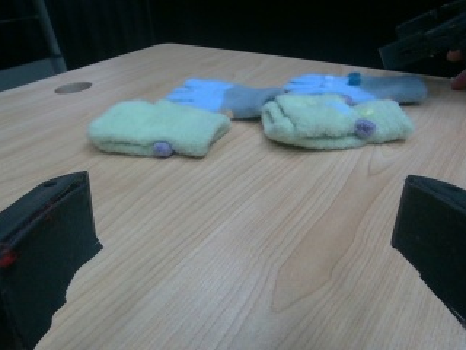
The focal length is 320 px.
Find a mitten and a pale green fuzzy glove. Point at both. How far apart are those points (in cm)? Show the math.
Mitten: pixel (238, 99), depth ≈ 30.7 cm
Pale green fuzzy glove: pixel (159, 129), depth ≈ 25.8 cm
Gap across the image ≈ 7.7 cm
Depth gap = 30.7 − 25.8 = 4.9 cm
Straight-line distance = √(gap across the image² + depth gap²) = √(7.7² + 4.9²) = 9.1 cm
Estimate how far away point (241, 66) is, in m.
0.452
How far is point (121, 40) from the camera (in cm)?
185.9
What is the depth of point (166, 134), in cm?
25.3
